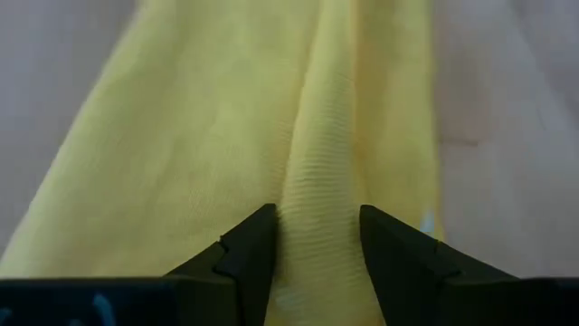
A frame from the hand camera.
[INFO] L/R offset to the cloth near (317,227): Left 0.1 cm
